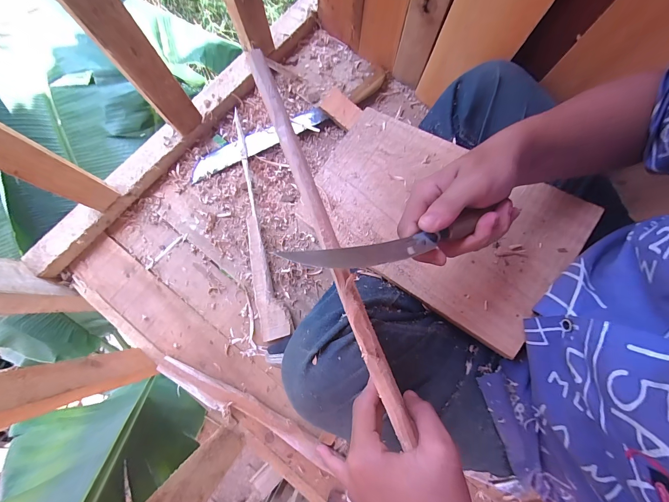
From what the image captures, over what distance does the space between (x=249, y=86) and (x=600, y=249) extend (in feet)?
2.03

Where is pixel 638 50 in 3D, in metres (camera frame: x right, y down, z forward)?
(0.331, -0.219, 0.331)

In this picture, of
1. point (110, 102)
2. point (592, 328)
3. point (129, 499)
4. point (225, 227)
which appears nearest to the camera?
point (592, 328)

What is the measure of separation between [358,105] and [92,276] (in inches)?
22.97

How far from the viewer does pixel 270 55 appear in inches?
23.42

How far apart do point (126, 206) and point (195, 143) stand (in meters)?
0.17

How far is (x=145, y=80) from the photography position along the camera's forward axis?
0.43 metres

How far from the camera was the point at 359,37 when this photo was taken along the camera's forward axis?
0.59 m

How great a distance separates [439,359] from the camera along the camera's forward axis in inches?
13.74

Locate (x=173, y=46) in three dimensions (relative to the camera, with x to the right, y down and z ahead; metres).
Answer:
(-0.666, -0.844, 1.257)

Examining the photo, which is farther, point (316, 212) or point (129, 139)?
point (129, 139)

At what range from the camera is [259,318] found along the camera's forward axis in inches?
20.97

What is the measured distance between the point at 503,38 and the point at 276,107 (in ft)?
1.29

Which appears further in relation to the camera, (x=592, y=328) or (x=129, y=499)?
(x=129, y=499)

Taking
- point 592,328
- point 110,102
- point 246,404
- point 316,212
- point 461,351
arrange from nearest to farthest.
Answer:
point 316,212 → point 592,328 → point 461,351 → point 246,404 → point 110,102

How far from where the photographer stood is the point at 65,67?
972 mm

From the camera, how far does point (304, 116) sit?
60.3 cm

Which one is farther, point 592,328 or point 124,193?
point 124,193

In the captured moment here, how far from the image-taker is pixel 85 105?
0.99m

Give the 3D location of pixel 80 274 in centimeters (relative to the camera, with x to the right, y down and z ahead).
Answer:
(-45.3, 4.3, 54.2)

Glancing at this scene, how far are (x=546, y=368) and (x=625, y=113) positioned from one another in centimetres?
25.1

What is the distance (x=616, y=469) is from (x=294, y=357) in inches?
11.95

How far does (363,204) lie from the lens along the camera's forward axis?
1.355 ft
